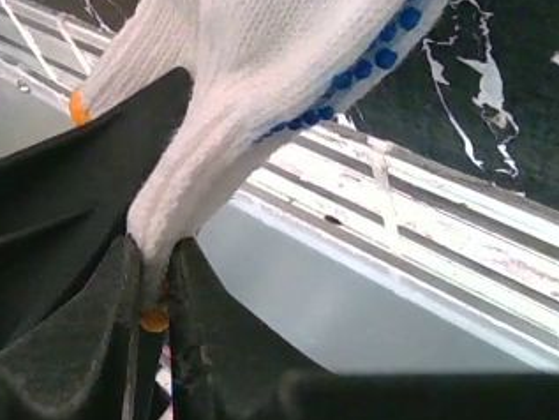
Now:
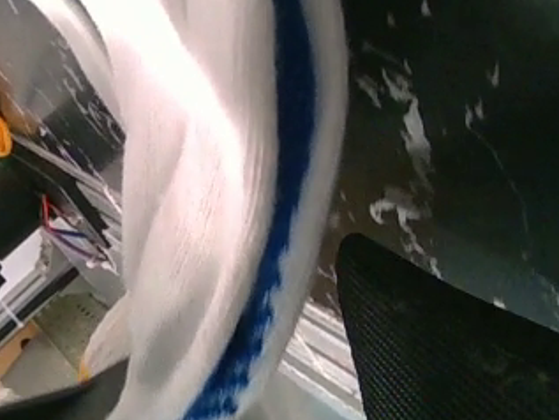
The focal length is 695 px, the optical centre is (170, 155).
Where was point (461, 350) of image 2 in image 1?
on the gripper
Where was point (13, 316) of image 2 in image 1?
out of view
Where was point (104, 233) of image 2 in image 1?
out of view
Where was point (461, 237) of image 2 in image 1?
out of view
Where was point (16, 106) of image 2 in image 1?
out of view
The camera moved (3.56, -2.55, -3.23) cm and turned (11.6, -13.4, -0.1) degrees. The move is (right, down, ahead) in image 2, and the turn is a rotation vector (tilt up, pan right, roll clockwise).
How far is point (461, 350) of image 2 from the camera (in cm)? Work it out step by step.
In image 1: it moves with the camera, so can't triangulate
Depth by eye ~ 8.6 cm
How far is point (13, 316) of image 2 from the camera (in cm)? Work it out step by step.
In image 1: out of view, so can't triangulate
Depth by eye ~ 88.8 cm
